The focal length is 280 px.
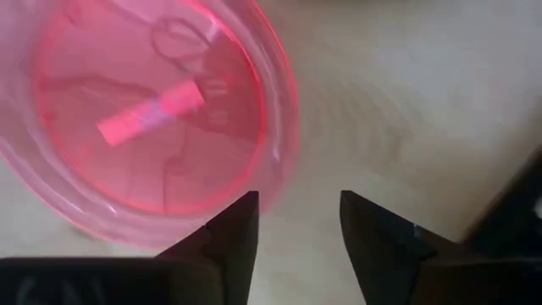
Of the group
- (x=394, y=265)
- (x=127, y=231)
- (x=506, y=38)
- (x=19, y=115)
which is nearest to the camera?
(x=394, y=265)

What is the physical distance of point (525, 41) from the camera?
0.122 meters

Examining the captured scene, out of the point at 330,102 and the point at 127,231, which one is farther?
the point at 127,231

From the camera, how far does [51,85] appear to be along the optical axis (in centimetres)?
13.8

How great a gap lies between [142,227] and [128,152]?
2.01 inches

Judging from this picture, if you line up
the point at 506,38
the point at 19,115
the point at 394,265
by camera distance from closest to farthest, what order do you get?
the point at 394,265
the point at 506,38
the point at 19,115

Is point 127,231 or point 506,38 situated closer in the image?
point 506,38

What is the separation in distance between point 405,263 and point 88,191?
172mm

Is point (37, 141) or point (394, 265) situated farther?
point (37, 141)

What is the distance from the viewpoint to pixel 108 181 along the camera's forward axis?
0.522 feet

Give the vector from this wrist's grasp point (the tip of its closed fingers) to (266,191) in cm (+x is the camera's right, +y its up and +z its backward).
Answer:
(-1.4, -0.2, -4.8)

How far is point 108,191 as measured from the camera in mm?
161

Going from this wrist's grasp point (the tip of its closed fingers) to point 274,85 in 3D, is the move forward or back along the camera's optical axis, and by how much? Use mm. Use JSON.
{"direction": "forward", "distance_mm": 25}

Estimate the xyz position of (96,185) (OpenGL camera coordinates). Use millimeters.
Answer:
(-103, -18, -160)

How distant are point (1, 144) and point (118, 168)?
0.215ft

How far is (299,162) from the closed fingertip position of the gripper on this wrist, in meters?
0.043

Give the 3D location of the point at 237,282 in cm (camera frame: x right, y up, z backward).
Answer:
(-0.9, -3.3, -7.1)

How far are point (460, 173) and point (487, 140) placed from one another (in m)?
0.021

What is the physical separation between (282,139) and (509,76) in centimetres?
11.1

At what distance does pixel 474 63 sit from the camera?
12.6 cm

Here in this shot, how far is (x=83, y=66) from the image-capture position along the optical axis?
0.439 feet

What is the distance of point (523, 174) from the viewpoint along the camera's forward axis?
14.7 cm

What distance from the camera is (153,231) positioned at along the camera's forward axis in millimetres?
172

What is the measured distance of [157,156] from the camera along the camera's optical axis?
151mm

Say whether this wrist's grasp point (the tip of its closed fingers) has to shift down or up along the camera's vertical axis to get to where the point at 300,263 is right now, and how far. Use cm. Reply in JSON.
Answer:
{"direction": "down", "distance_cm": 5.2}

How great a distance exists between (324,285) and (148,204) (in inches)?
4.95

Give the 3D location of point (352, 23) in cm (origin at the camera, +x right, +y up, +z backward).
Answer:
(3.6, 5.9, -12.2)
